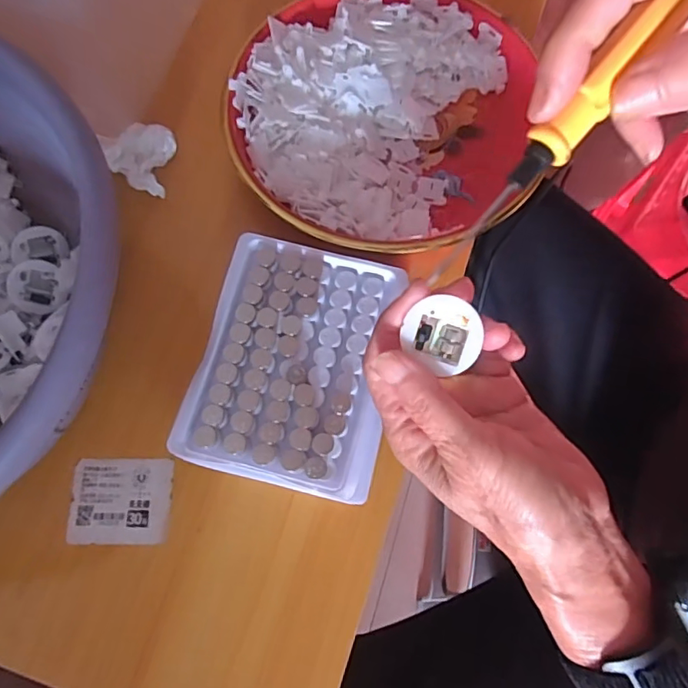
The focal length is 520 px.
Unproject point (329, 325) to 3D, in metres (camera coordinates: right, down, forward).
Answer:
(-0.008, -0.009, 0.286)

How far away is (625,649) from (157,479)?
250 millimetres

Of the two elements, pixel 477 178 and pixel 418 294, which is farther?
pixel 477 178

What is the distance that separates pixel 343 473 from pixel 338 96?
0.839 ft

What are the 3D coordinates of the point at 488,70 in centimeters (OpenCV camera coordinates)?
(10.3, -19.4, 38.8)

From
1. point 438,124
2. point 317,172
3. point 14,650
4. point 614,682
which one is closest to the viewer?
point 614,682

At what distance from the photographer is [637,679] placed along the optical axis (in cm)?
20.0

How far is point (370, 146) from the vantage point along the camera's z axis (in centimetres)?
36.1

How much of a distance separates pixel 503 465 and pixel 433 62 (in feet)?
1.025

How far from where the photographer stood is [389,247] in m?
0.326

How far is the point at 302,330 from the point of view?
28.4 cm

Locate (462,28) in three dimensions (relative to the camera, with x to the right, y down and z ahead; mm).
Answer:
(86, -227, 396)

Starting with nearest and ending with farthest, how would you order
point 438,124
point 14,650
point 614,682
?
point 614,682 < point 14,650 < point 438,124

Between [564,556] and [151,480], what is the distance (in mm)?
227

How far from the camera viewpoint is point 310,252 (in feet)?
0.979

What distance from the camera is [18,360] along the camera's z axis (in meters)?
0.309

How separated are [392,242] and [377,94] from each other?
0.114 meters

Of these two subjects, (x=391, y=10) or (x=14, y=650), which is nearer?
(x=14, y=650)

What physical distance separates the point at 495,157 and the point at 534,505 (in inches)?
10.37

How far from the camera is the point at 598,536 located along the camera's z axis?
20.8cm

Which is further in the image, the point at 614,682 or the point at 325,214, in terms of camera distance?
the point at 325,214

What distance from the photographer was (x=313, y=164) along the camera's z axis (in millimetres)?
348

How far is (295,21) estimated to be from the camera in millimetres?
389
